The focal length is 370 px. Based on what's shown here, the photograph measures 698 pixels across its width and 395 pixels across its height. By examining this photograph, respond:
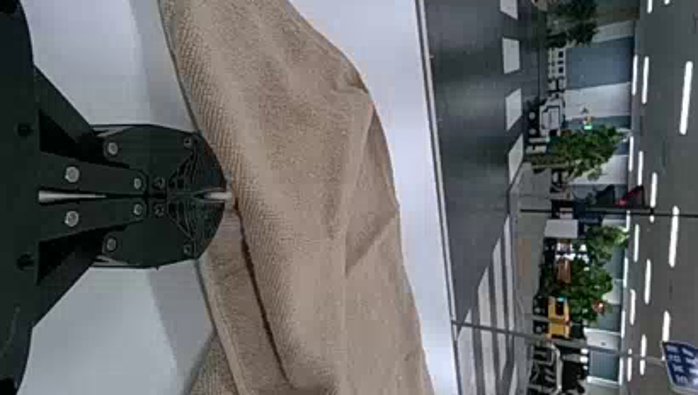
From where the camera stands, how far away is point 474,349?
4.276 metres

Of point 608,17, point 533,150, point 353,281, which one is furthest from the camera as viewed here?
point 608,17

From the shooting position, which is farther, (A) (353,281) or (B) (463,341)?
(B) (463,341)

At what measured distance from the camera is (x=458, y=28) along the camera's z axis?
3701mm

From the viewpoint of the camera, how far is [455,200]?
3.608 metres

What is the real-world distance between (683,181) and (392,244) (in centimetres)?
869.5

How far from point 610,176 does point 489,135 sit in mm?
10388

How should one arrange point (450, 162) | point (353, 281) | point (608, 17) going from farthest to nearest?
point (608, 17)
point (450, 162)
point (353, 281)

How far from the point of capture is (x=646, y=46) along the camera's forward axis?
10.031 metres

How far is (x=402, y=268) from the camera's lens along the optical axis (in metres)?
0.447

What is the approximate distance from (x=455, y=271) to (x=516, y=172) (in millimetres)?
4279

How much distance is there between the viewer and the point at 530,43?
9.140m

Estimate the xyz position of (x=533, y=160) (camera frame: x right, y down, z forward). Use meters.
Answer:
(4.040, -0.801, 8.047)

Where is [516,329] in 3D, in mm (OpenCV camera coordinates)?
(3143, 2476, 6896)

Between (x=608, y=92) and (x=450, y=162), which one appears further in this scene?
(x=608, y=92)

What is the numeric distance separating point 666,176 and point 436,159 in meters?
7.647

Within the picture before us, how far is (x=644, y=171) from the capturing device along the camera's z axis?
9883mm

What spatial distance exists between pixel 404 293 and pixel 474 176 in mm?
4052

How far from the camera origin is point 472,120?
418.1 centimetres

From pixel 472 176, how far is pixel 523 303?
4.626 meters

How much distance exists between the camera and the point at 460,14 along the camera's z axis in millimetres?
3740

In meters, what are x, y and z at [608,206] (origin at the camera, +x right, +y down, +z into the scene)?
(3.968, 0.144, 5.604)

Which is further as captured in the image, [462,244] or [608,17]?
[608,17]
